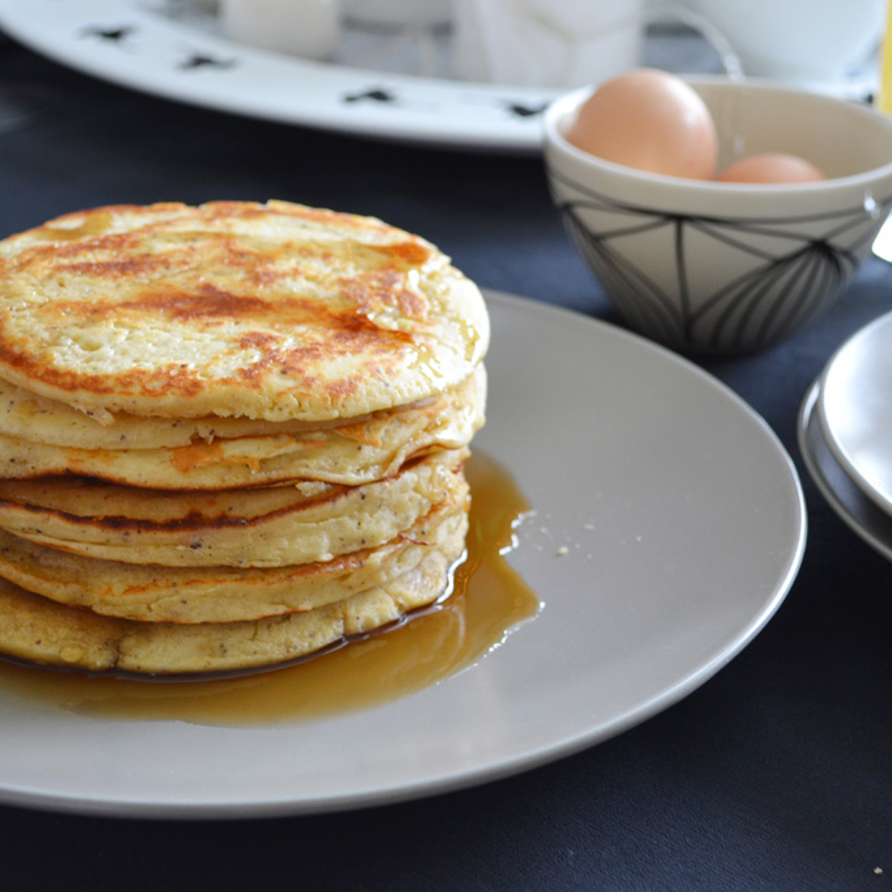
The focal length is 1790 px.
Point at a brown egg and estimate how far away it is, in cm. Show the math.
Pixel: (649, 125)
Edge pixels: (580, 109), (715, 142)
Size in pixels = sqrt((715 - 580)^2 + (142 - 109)^2) = 139 px
Actual size ≈ 4.7 cm
Distance = focal length * actual size / size in pixels = 1790 * 4.7 / 139 = 60.5 cm
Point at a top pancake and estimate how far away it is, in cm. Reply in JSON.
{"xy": [220, 315], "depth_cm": 45.5}
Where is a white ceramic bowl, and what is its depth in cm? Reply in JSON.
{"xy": [734, 228], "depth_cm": 57.6}
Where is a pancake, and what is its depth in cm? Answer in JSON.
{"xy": [117, 638], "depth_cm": 43.3}
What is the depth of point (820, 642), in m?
0.463
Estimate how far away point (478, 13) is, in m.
0.828
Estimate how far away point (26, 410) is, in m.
0.428
